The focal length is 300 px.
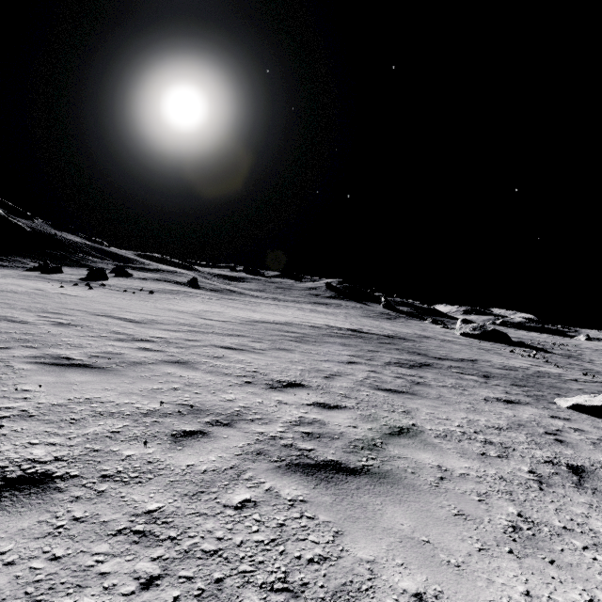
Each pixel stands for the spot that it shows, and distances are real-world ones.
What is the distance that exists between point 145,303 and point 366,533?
17649 millimetres

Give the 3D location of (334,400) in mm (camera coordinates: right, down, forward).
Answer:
(567, 1684, 5109)

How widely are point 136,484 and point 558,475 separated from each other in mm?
4571

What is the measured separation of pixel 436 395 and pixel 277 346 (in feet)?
16.4

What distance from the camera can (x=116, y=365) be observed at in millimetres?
4914

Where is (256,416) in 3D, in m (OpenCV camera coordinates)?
(-0.56, 1.45, 3.78)

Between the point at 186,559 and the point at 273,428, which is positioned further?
the point at 273,428

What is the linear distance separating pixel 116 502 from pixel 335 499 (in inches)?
60.3

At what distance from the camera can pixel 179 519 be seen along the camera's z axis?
1858 mm

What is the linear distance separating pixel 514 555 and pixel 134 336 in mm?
8035

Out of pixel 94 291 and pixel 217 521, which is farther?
pixel 94 291

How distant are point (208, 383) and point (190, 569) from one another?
342 centimetres

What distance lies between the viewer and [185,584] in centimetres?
145

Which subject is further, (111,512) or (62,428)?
(62,428)

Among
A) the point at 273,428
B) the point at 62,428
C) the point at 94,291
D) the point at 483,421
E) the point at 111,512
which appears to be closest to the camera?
the point at 111,512

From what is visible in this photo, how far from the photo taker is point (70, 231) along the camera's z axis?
68188mm

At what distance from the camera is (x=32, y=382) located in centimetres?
361

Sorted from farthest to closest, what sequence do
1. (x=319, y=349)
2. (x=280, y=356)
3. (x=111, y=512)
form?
(x=319, y=349), (x=280, y=356), (x=111, y=512)

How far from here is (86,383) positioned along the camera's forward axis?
3.89 meters

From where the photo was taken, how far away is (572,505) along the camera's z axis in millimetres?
2936

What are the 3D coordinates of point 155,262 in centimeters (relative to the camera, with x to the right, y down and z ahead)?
(-3757, -985, 7781)

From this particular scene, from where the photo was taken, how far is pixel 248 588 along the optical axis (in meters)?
1.49

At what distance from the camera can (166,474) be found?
2.28 metres
